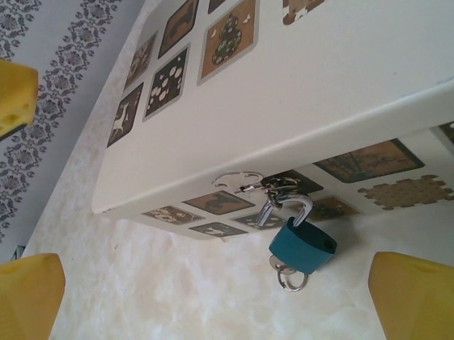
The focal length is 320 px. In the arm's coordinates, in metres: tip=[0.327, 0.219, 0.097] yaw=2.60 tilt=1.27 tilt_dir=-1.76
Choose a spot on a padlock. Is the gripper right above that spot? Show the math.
Padlock: pixel (304, 247)
Going straight down, the gripper lands at: (359, 308)
Error right in the picture ≈ -0.007 m
Error up in the picture ≈ 0.023 m
Picture right, in the arm's axes = (cos(yaw), sin(yaw)) = (cos(2.60), sin(2.60)) = (-0.857, 0.516)
Picture up, in the arm's axes = (-sin(yaw), cos(yaw)) = (-0.516, -0.857)
Move = error right * picture right + error up * picture up = -0.007 * (-0.857, 0.516) + 0.023 * (-0.516, -0.857) = (-0.006, -0.023) m
Target = tip + move = (0.327, 0.219) + (-0.006, -0.023) = (0.321, 0.196) m
Length of the move = sqrt((-0.006)^2 + (-0.023)^2) = 0.024 m
Lined up (within 0.02 m)? 0.024 >= 0.02, so no
